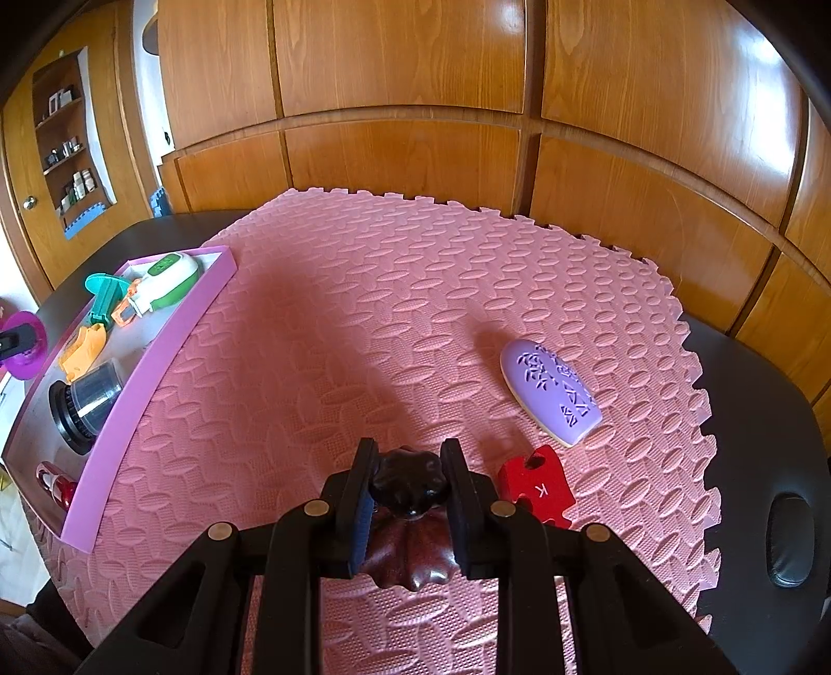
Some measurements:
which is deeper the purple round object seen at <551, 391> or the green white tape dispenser the green white tape dispenser
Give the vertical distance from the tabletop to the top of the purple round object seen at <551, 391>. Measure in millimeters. 29 millimeters
